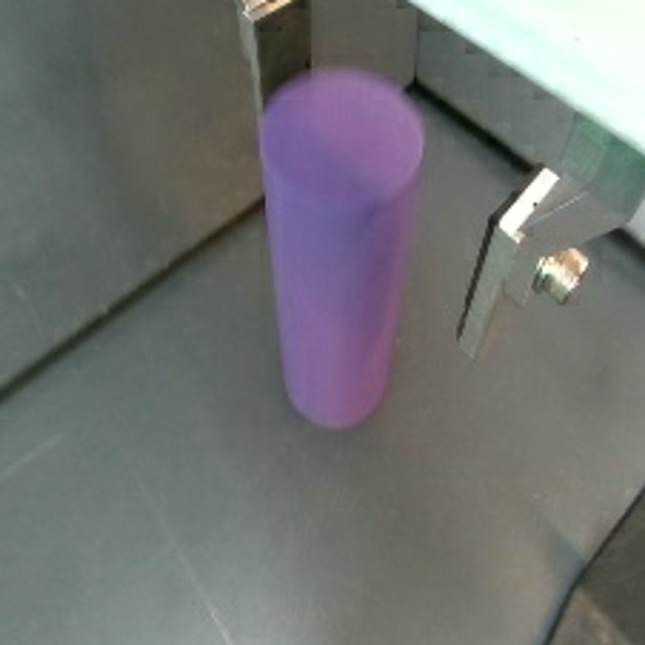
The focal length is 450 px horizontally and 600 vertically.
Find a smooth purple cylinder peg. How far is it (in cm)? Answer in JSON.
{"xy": [341, 149], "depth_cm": 13.0}
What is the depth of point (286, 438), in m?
0.196
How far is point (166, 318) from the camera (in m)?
0.223
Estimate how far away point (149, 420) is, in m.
0.198
